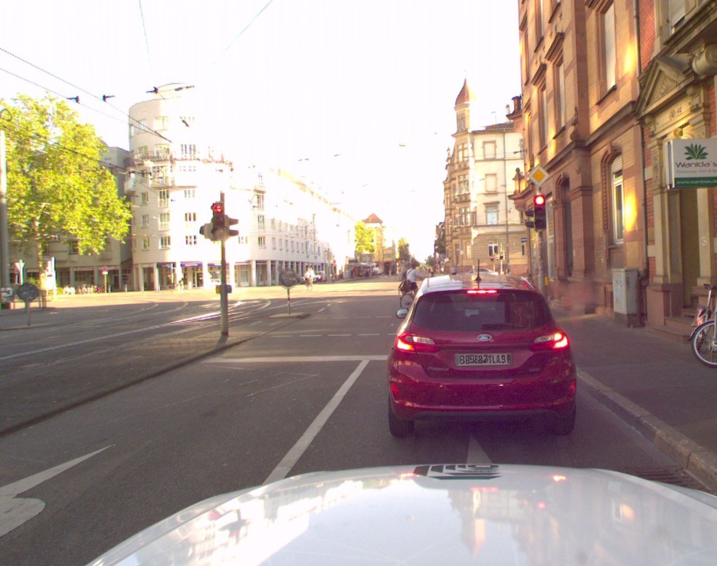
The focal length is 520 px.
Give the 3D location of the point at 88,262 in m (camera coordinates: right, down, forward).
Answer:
(-34.78, -2.84, 76.67)

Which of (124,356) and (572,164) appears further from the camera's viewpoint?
(572,164)

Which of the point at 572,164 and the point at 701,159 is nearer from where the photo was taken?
the point at 701,159

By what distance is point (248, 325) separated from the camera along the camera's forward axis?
15.5 m

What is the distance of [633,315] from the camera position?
10475 mm

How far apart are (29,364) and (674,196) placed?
1200cm

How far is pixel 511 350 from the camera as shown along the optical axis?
13.8ft

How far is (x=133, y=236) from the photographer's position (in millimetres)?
70675

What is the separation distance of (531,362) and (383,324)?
34.0 ft

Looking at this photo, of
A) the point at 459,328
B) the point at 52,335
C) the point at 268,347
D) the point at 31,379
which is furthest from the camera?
the point at 52,335

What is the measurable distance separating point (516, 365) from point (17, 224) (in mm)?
72788

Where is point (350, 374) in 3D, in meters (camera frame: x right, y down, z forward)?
(-0.06, 1.30, 7.70)

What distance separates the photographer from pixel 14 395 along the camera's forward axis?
713cm

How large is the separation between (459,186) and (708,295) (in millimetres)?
56918

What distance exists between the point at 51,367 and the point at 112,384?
237cm

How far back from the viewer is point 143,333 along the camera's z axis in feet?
47.6

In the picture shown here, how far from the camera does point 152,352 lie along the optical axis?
34.4 ft

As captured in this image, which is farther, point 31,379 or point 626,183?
point 626,183

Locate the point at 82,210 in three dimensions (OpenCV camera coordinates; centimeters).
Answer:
(-2758, -747, 5929)

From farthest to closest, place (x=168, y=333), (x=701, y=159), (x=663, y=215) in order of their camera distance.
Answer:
(x=168, y=333)
(x=663, y=215)
(x=701, y=159)

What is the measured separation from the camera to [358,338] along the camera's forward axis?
1195cm

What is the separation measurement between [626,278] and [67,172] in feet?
215

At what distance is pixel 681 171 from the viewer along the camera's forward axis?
6.90 metres
